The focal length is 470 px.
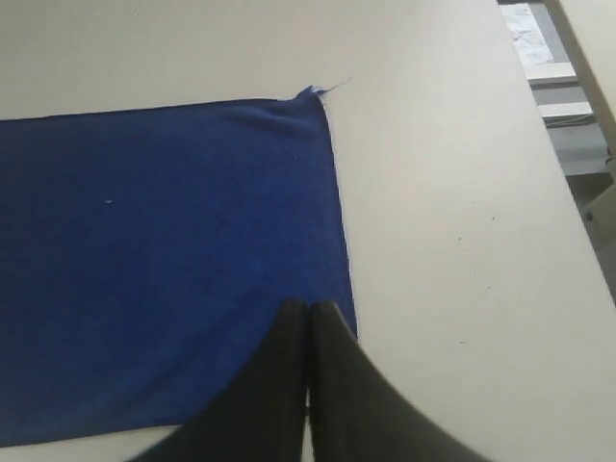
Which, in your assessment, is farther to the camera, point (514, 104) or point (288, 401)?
point (514, 104)

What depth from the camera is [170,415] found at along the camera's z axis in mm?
343

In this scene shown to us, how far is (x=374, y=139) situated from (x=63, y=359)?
1.060 feet

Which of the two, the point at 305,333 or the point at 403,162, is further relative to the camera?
the point at 403,162

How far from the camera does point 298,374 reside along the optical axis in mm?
84

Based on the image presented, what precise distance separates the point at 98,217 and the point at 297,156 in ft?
0.605

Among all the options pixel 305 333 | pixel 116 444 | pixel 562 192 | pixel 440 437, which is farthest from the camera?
pixel 562 192

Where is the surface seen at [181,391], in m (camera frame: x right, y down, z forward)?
(-0.092, 0.133, 0.350)

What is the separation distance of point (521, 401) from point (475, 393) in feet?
0.106

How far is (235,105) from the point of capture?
1.562 ft

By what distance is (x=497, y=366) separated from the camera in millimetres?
359

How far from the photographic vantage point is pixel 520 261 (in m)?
0.398

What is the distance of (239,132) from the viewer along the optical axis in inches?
18.11

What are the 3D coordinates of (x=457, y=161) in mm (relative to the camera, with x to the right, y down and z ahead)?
(141, -46, 445)

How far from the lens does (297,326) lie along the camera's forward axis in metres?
0.099

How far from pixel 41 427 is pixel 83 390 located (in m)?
0.035

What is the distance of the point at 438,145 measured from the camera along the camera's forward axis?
454 millimetres

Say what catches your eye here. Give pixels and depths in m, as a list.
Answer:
- blue towel (164,260): 0.398 m
